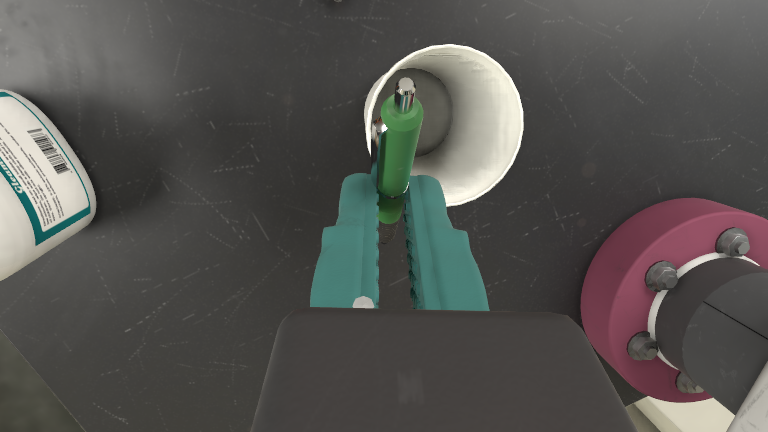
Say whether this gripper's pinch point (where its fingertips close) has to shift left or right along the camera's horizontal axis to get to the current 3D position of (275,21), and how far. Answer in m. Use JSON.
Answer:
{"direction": "left", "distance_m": 0.077}

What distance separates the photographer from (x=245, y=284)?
1.269ft

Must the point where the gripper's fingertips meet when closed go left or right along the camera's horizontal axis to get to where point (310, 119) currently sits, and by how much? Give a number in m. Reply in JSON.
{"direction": "left", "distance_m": 0.056}

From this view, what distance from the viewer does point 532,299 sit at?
1.391 ft

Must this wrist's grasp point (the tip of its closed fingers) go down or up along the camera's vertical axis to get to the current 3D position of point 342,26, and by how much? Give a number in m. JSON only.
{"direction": "up", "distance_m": 0.126}

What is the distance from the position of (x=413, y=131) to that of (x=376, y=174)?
27mm

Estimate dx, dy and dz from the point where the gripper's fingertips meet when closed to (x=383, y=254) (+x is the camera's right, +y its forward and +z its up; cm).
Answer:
(-0.3, 22.6, -3.8)

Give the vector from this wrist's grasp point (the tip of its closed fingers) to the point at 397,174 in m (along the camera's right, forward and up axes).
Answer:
(0.001, -0.030, 0.005)

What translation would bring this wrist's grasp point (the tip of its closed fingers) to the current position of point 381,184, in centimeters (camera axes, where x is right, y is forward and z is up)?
(-0.3, -1.8, 0.3)

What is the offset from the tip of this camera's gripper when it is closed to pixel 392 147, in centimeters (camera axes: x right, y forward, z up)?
(0.0, -4.6, 1.0)

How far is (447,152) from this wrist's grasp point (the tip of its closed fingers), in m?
0.19

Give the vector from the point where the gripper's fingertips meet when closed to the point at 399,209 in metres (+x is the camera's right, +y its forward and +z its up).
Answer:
(0.003, 0.006, -0.004)

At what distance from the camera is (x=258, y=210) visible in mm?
372

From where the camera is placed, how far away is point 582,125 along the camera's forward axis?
387 mm

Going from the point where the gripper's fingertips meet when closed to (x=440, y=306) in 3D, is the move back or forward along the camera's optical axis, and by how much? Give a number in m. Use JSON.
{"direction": "back", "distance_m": 0.066}

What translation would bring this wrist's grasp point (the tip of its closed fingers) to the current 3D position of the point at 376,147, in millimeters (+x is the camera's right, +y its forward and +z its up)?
(-4, -46, 10)

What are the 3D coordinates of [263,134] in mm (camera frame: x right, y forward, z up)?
(-88, 357, 59)

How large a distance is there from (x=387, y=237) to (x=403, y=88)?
11.3cm

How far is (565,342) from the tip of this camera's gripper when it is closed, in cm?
12.4
